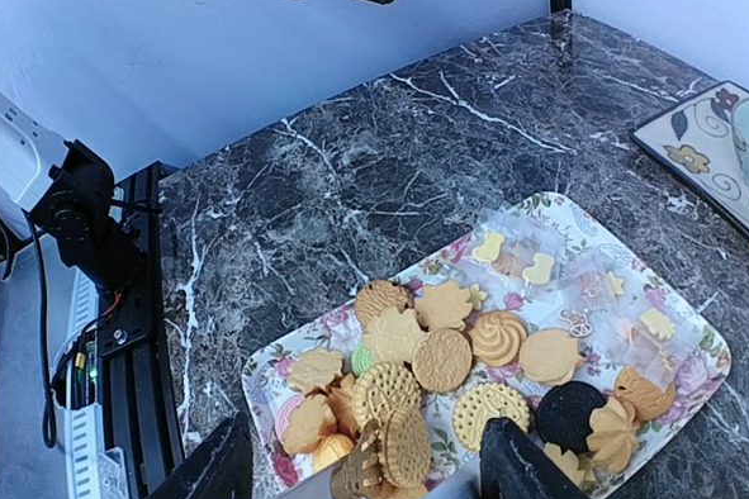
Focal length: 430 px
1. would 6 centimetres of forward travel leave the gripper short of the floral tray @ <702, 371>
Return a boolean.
true
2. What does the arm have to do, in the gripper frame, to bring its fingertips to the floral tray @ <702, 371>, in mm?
224 millimetres to the right, then 98 millimetres down, then 91 millimetres forward
